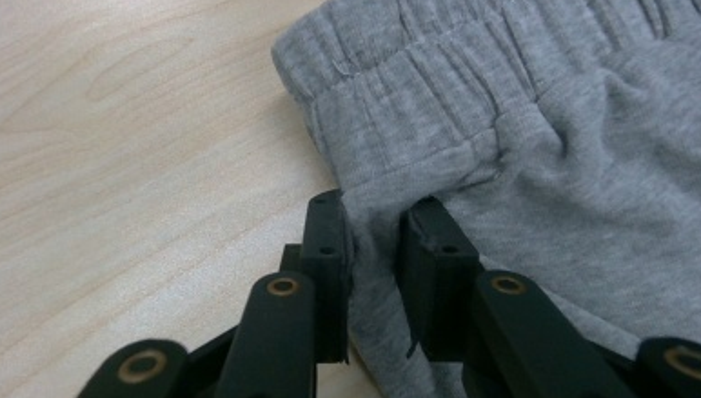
Q: Give me the range from the camera to the spot at (x=71, y=306). Answer in centimetres.
A: 10.5 cm.
Q: Which is further into the scene, the spot at (x=151, y=200) or the spot at (x=480, y=229)?
A: The spot at (x=151, y=200).
Q: Tell me how far it is between the grey fabric at (x=376, y=242) and the spot at (x=641, y=29). Answer in centimetres.
A: 7.9 cm.
Q: Determine the distance from the spot at (x=71, y=306) to the spot at (x=600, y=20). Answer in centimetres.
A: 15.1 cm.
Q: What's the depth of the grey fabric at (x=376, y=242) in this frame? Answer in centimetres.
A: 8.5 cm.
Q: Let me know the depth of the spot at (x=641, y=29). Answer in centimetres.
A: 9.3 cm.
